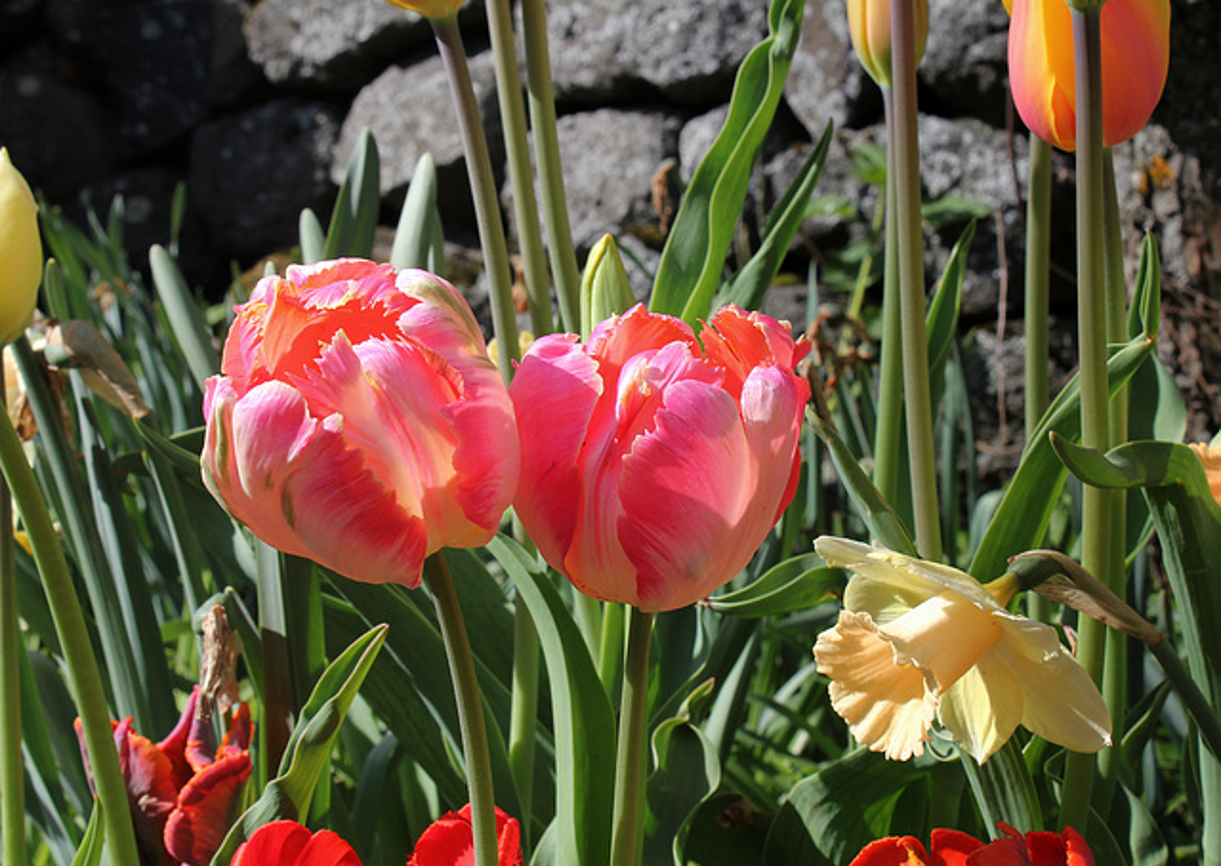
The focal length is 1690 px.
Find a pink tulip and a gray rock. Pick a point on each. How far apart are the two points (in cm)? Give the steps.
Pink tulip: at (359, 420), depth ≈ 41.7 cm
Gray rock: at (422, 128), depth ≈ 237.7 cm
Difference in the image plane ≈ 47.0 cm
Depth difference = 237.7 - 41.7 = 196.0 cm
Straight-line distance = sqrt(difference in the image plane^2 + depth difference^2) = sqrt(47.0^2 + 196.0^2) = 201.6 cm
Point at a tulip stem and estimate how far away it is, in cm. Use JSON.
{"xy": [1036, 308], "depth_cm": 63.1}
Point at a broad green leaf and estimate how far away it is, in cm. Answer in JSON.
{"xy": [1044, 472], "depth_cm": 56.1}
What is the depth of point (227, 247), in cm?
264.8
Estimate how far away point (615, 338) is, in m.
0.44
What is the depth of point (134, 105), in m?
2.73
